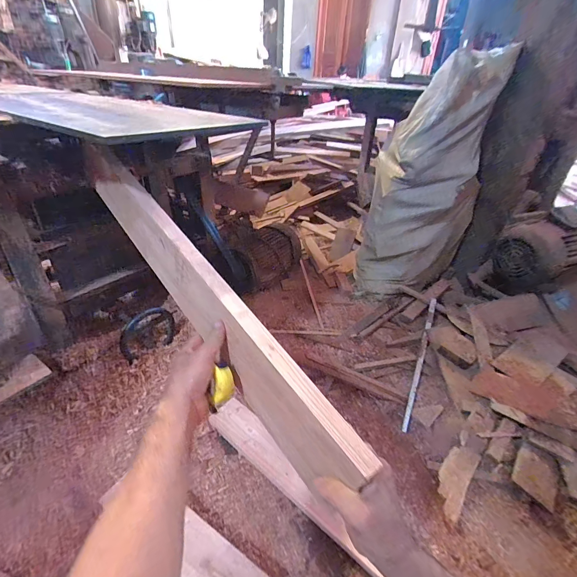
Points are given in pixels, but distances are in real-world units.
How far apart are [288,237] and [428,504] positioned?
1003 millimetres

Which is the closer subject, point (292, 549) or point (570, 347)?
point (292, 549)

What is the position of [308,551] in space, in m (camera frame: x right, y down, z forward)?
(0.044, 0.583, 0.725)

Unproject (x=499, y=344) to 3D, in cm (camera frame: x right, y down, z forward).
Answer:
(70.6, 18.7, 109.2)

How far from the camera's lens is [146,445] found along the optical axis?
34.4 cm

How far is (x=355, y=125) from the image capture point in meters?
2.389

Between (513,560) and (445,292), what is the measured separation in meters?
0.916

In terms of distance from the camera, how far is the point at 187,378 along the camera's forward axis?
0.415 m

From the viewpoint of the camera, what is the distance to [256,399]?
44.4 centimetres

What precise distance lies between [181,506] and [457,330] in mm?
1034

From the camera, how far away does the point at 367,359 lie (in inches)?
44.14

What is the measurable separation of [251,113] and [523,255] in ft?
3.625

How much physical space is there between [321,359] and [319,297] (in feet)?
1.158

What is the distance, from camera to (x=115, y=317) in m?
1.155

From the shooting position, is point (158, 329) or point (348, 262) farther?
point (348, 262)

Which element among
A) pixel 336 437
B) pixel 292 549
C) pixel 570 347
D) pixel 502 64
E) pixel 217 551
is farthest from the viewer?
pixel 570 347

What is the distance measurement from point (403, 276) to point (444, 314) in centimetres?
21.3

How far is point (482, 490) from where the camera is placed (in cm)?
82.8

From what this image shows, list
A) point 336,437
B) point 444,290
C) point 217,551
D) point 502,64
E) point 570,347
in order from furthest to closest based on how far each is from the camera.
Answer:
1. point 444,290
2. point 570,347
3. point 502,64
4. point 217,551
5. point 336,437

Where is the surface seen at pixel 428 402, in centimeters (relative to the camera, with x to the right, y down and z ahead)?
(43.3, 35.3, 101.4)

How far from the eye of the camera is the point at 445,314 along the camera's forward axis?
3.997 ft

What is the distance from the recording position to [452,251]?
1338 millimetres

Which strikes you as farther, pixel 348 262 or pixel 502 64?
pixel 348 262
